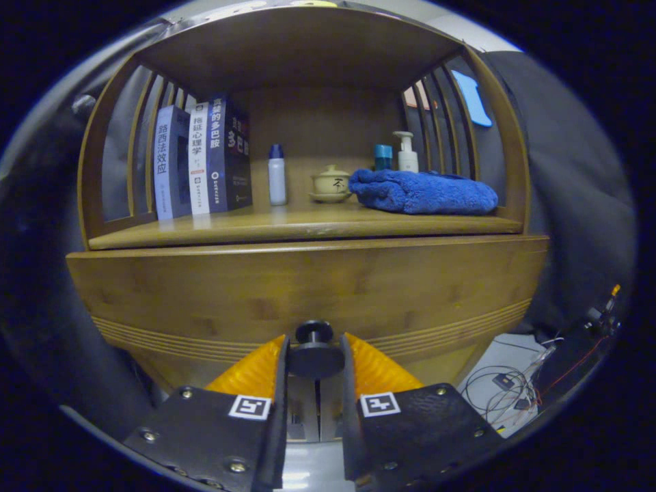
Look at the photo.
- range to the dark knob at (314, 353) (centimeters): 12
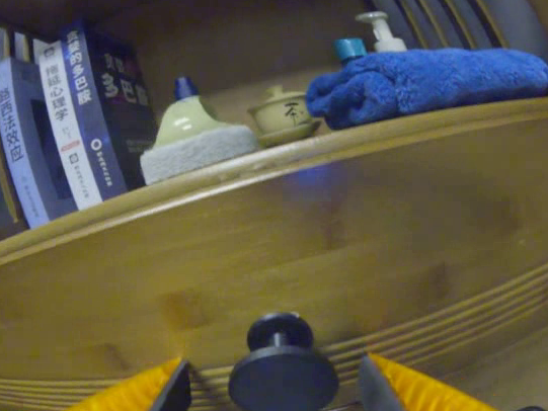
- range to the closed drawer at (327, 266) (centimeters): 13
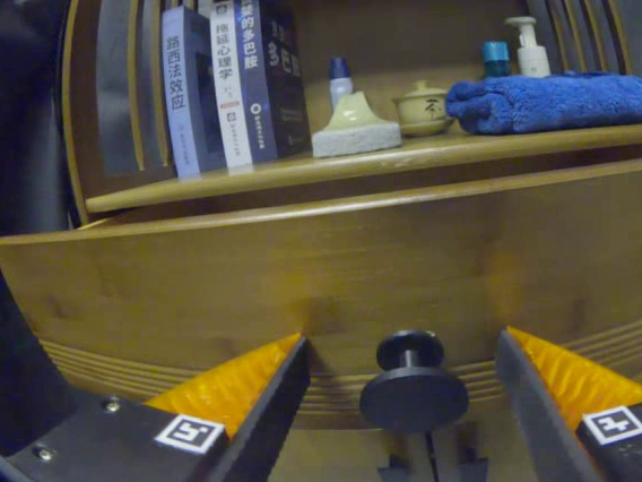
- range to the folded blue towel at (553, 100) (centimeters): 23
